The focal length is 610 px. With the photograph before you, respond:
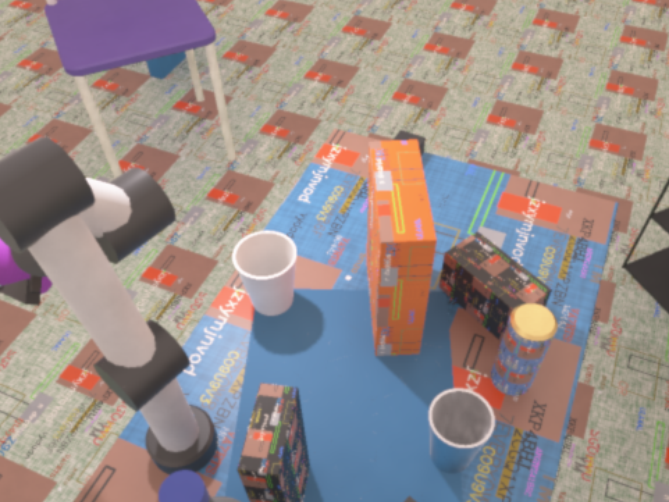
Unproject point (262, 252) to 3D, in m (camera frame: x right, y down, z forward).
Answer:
(-0.099, 0.003, 0.855)

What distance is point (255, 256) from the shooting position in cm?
85.4

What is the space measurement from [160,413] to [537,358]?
1.387 feet

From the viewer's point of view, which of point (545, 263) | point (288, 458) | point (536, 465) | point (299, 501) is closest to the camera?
point (288, 458)

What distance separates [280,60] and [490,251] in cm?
198.8

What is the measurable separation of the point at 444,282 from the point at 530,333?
0.697 feet

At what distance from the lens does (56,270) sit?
0.49 meters

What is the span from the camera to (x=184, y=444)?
0.69m

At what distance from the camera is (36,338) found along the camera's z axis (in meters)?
1.71

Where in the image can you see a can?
(523, 348)

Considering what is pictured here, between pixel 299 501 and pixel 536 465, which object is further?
pixel 536 465

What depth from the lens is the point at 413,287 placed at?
0.70 meters

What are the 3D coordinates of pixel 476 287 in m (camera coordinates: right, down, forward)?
(0.189, 0.048, 0.807)

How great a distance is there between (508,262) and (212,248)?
49.57 inches

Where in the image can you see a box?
(276,460)

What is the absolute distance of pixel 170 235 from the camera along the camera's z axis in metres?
1.96

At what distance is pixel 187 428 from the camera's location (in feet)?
2.20

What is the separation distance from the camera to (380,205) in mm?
682
